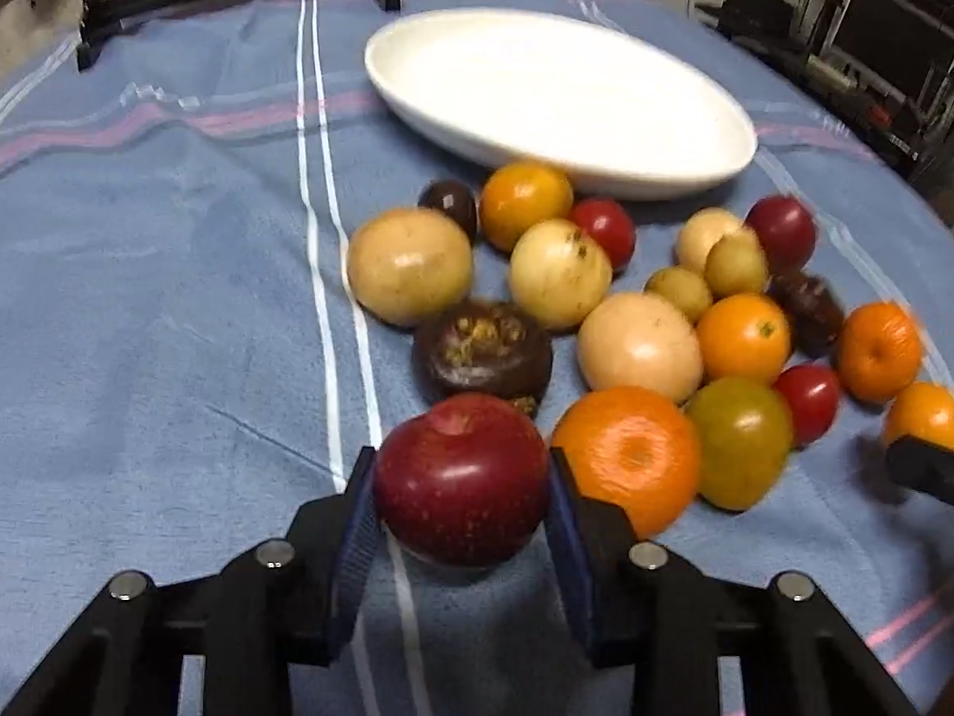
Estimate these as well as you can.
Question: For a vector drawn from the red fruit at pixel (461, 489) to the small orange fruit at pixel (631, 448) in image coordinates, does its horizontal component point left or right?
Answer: right

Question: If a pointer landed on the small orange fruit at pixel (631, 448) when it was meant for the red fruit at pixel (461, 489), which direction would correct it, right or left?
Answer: left

